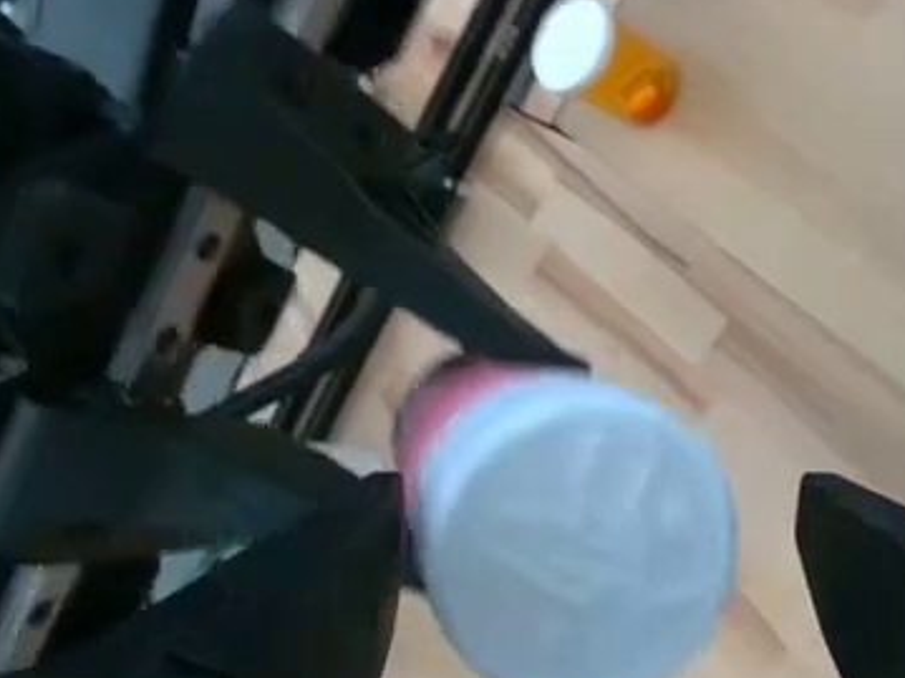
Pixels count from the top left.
sideways offset of the cap from fingertips: left by 6 millimeters
